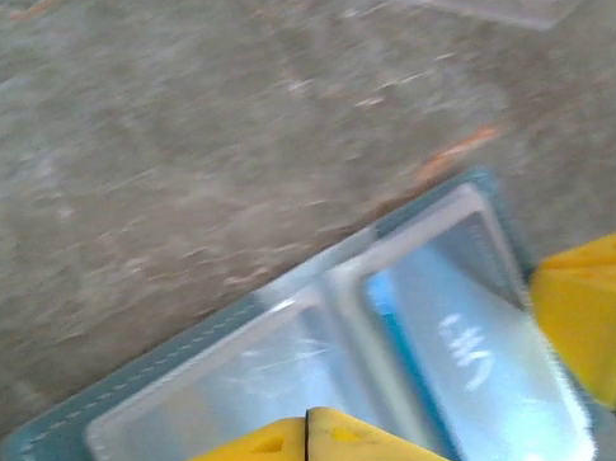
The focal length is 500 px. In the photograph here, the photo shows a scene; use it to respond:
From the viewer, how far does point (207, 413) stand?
4.22 inches

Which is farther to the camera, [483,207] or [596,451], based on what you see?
[596,451]

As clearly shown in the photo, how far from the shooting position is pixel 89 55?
0.116 metres

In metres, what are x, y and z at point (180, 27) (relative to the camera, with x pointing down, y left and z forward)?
(-0.052, 0.033, 0.131)

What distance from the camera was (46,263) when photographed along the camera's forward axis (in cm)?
10.0

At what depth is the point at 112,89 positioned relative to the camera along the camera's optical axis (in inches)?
4.60

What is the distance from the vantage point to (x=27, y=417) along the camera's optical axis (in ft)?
0.299

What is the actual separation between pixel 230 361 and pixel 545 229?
14.3 centimetres

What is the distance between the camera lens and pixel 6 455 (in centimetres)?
8.8

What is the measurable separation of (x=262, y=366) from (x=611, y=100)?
240 millimetres

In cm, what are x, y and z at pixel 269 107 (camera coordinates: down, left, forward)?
(-3.4, 1.1, 14.0)

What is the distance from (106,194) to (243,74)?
0.170 feet

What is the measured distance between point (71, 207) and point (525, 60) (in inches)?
7.79

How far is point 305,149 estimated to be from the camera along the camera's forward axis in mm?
143

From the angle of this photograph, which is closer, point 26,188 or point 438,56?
point 26,188

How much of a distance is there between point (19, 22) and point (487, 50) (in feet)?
0.554

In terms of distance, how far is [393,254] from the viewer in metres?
0.138

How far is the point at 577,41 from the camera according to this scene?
253mm

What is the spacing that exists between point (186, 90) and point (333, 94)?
1.86 inches

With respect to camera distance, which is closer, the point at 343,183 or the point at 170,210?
the point at 170,210

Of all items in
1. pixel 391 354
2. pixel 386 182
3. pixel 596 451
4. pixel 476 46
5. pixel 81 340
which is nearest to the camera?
pixel 81 340

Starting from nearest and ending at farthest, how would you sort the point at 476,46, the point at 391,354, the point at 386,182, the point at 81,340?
the point at 81,340, the point at 391,354, the point at 386,182, the point at 476,46

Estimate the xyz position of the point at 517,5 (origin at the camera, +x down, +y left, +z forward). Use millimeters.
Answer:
(-101, -94, 228)
